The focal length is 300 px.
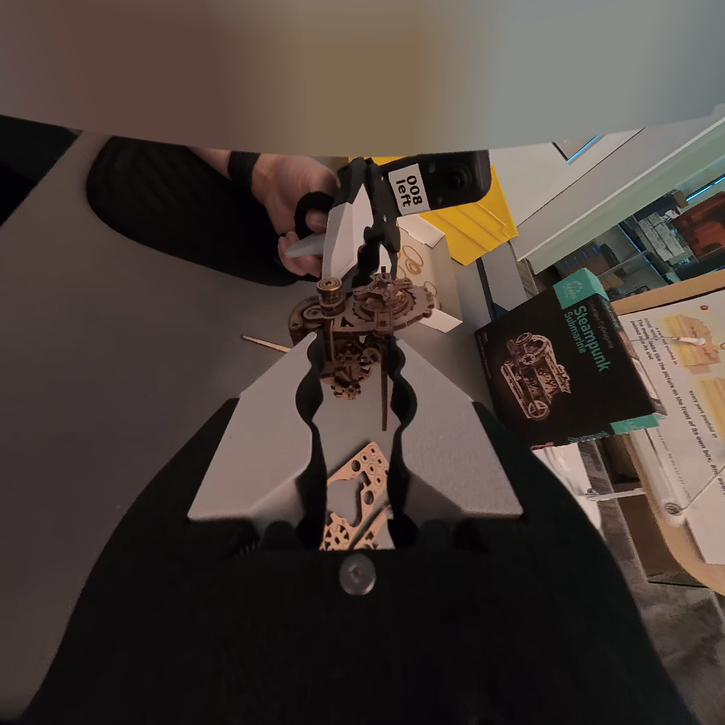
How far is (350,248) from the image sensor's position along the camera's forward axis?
18.2cm

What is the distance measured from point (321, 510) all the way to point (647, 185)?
150.03 inches

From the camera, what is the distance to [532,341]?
0.417 metres

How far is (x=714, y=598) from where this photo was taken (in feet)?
8.239

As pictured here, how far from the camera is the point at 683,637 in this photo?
1972mm

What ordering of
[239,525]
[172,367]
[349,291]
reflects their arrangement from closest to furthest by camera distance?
[239,525] < [349,291] < [172,367]

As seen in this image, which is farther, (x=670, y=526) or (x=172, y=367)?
(x=670, y=526)

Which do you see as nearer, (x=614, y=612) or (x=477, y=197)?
(x=614, y=612)

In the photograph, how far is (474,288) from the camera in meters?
0.578

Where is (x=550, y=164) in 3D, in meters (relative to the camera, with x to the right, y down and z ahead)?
(1.718, -1.812, 2.783)

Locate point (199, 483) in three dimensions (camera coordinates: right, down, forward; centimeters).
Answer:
(-3.7, 2.8, 6.9)

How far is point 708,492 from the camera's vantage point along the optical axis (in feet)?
1.008

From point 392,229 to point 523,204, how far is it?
141.75 inches

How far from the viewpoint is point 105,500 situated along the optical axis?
0.584 ft

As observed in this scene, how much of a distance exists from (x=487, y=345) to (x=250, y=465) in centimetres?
46.6

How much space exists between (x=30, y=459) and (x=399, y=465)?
21.5cm

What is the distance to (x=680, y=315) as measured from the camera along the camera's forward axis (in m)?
0.380

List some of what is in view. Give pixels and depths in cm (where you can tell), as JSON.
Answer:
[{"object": "thin stick", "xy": [384, 396]}, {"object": "toothpick", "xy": [266, 344], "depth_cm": 27.6}, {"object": "white box", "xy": [420, 239], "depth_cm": 52.4}, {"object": "model", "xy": [357, 325], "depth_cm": 14.4}, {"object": "dark kit box", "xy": [565, 369], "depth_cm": 37.5}]
